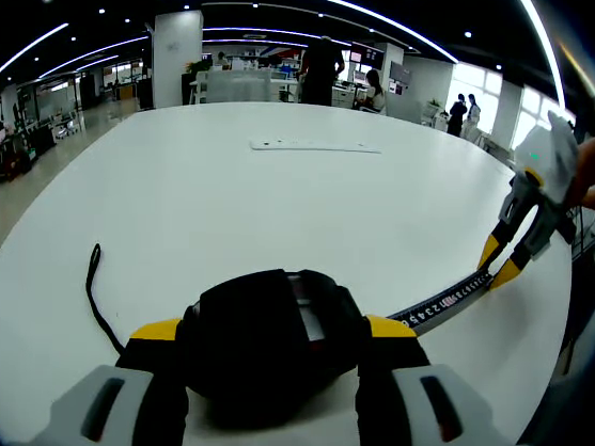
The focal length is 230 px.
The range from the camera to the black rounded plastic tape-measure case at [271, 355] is 6 centimetres.
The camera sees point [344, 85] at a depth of 339 centimetres.
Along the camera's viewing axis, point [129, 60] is 330 centimetres out.
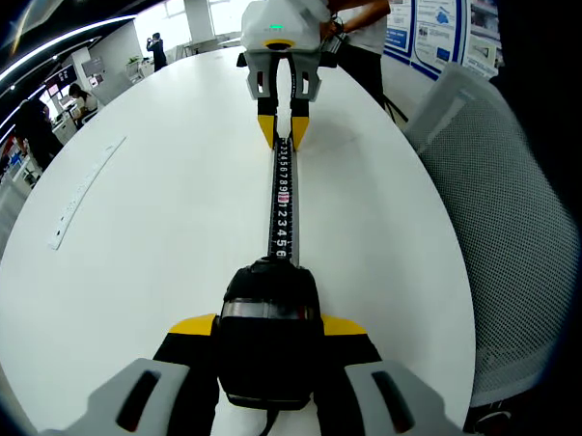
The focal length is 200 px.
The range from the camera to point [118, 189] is 23 centimetres.
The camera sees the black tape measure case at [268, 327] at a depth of 7 centimetres.
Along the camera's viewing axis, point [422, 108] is 26 centimetres out.
